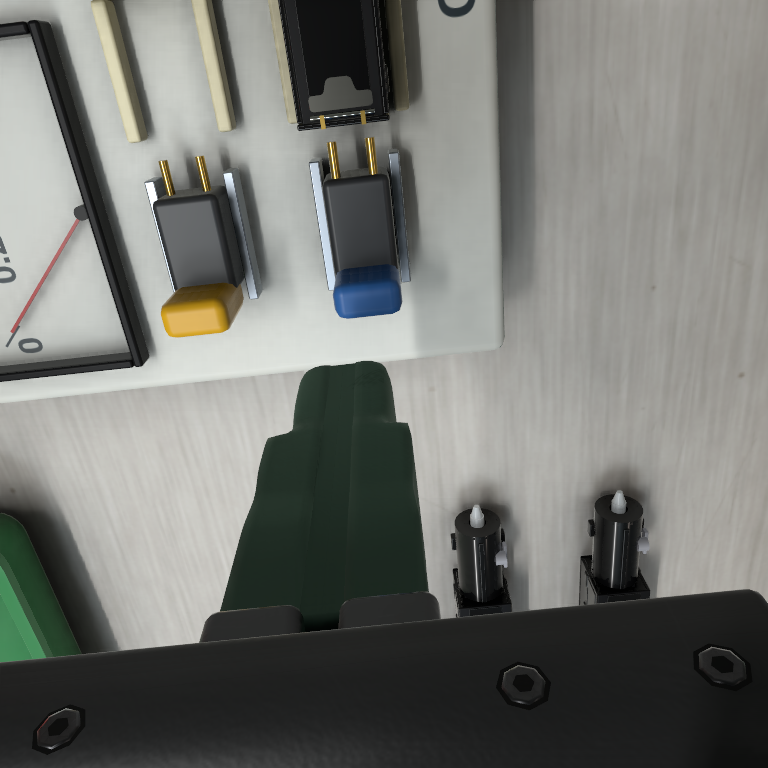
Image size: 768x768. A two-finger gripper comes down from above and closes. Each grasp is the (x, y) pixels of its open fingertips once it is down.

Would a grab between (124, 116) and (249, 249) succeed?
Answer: No

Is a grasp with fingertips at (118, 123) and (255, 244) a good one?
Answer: No

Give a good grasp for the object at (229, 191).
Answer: [[132, 243], [273, 225]]

